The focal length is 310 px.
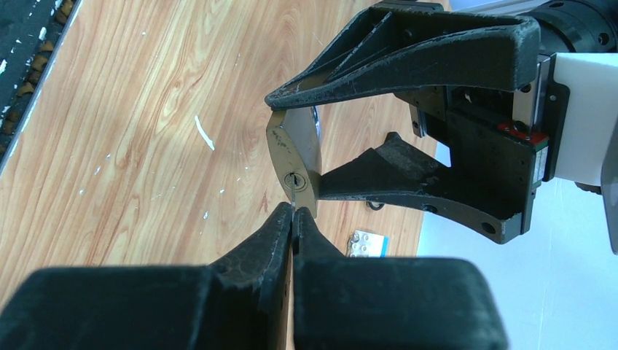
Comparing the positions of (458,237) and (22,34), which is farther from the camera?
(458,237)

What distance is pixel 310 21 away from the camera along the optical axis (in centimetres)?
36.3

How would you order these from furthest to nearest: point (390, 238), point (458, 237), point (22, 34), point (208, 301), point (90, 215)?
point (458, 237)
point (390, 238)
point (90, 215)
point (22, 34)
point (208, 301)

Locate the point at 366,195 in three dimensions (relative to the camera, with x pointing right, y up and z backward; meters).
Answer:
(0.038, -0.013, -0.194)

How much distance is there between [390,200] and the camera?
19.2 cm

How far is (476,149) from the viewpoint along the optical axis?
160mm

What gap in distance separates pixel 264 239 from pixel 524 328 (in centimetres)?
67.8

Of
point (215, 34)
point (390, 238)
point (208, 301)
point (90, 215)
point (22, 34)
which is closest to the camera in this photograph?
point (208, 301)

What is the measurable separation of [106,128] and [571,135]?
259mm

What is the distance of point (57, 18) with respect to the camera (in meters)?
0.187

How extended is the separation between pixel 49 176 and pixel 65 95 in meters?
0.051

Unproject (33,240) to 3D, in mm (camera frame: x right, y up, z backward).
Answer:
(-163, -40, -185)

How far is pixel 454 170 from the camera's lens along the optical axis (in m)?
0.185

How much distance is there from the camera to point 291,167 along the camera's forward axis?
172 millimetres

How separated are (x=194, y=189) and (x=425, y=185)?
18.5cm

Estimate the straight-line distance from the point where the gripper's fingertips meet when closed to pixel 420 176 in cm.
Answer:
8.7

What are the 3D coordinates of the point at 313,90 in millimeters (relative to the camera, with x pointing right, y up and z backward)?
(4, 41, -156)

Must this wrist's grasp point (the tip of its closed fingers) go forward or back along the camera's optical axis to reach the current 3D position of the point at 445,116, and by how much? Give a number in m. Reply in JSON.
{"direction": "forward", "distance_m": 0.020}

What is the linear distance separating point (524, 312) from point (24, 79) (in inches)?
29.88

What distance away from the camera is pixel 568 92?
11.8 cm

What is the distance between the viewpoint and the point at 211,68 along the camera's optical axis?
27.0cm

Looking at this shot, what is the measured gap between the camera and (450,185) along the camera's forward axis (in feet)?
0.582

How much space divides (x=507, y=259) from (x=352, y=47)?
626mm

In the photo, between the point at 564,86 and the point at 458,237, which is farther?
the point at 458,237

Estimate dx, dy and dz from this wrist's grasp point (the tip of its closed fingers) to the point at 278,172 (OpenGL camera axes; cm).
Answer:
(-1.0, 1.8, -2.6)

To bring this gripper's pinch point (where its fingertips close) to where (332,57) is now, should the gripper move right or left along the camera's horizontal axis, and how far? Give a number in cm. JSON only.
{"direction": "right", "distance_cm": 2.1}

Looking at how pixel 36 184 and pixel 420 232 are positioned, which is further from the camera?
pixel 420 232
